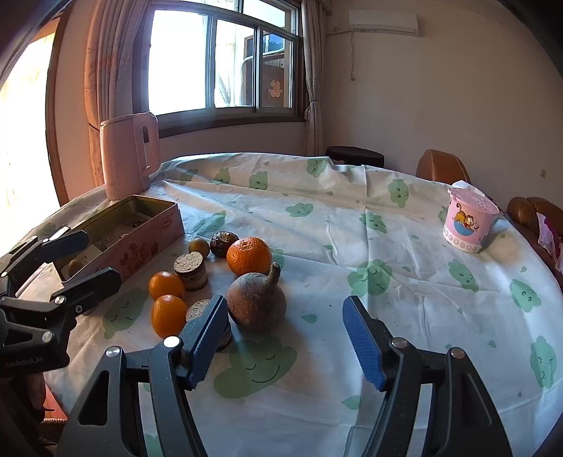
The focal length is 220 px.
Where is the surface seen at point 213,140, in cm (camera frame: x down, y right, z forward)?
(-73.7, -50.9, 138.7)

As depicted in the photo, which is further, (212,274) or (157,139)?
(157,139)

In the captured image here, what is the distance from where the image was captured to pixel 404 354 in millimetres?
64

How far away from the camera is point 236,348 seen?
0.15 meters

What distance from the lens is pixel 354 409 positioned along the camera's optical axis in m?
0.11

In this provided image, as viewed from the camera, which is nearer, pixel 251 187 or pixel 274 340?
pixel 274 340

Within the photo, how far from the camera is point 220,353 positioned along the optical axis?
0.15 metres

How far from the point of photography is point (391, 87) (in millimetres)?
1656

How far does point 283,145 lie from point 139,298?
211.4 cm

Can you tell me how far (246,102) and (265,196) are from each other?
1.69 m

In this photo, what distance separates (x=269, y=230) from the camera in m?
0.30

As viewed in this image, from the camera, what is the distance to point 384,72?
62.91 inches

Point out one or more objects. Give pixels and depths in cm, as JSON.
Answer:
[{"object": "pink cartoon cup", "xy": [468, 225], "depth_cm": 24.5}, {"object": "pink tin box", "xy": [140, 242], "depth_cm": 22.3}, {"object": "brown pear-shaped fruit", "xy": [256, 302], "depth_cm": 14.9}, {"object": "mandarin", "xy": [248, 255], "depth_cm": 20.8}]

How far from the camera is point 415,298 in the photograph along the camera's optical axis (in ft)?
0.64

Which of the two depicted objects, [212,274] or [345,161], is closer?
[212,274]

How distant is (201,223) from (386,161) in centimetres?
238.0

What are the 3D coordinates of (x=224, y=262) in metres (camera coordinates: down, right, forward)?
(0.023, -0.069, 0.245)

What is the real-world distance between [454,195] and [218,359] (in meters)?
0.38
